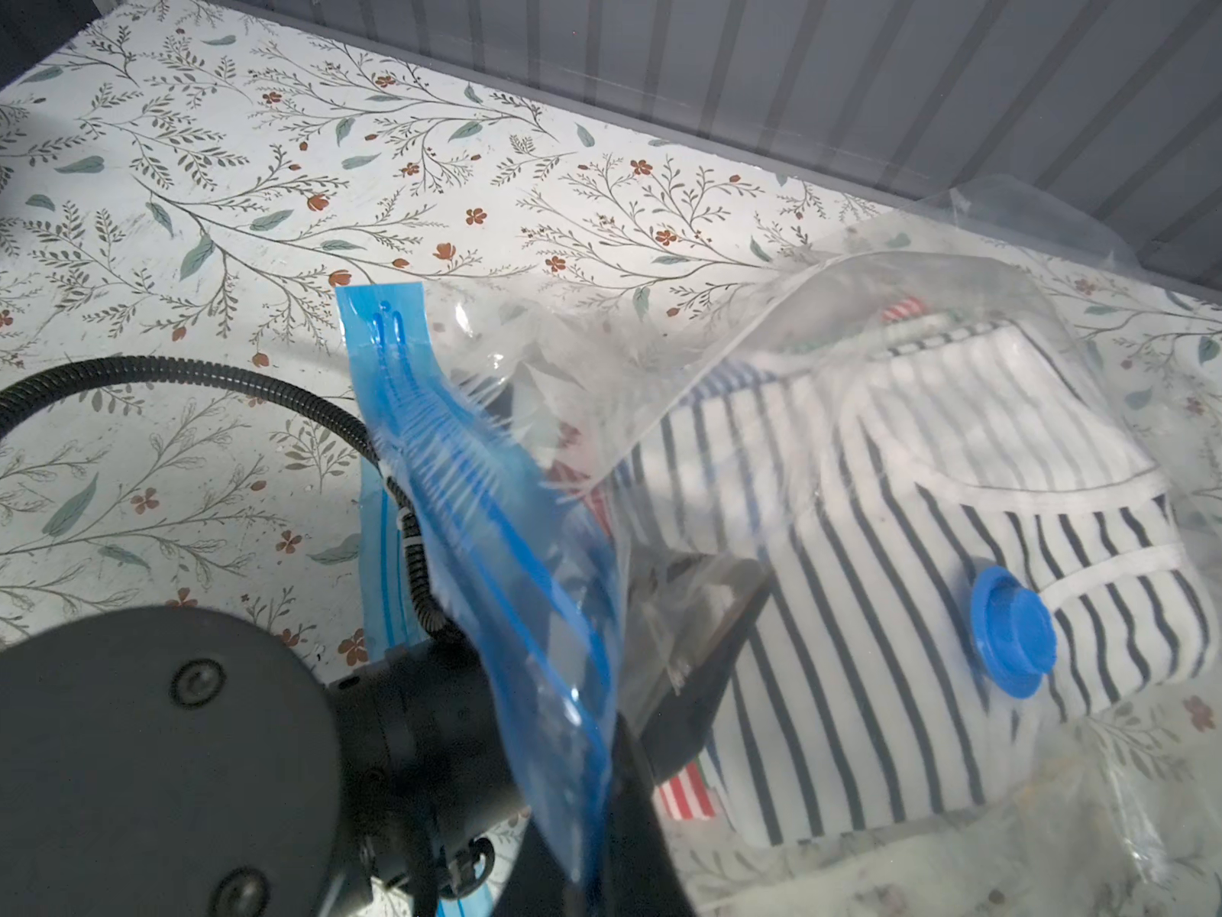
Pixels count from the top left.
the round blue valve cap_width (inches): 1.3
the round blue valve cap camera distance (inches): 8.6
